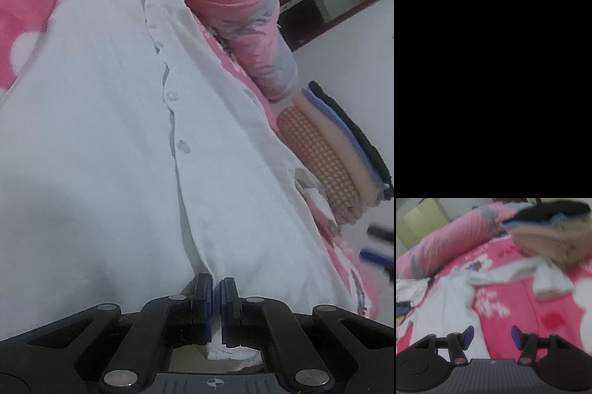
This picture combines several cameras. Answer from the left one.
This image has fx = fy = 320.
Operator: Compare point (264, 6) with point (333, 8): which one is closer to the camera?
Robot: point (264, 6)
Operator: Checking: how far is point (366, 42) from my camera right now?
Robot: 1.747 metres
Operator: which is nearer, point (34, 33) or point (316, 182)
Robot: point (34, 33)
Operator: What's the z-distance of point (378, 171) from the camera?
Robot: 0.571 metres
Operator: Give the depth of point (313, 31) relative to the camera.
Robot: 2.051 metres
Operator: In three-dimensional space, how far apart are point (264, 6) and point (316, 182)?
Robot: 0.602 metres
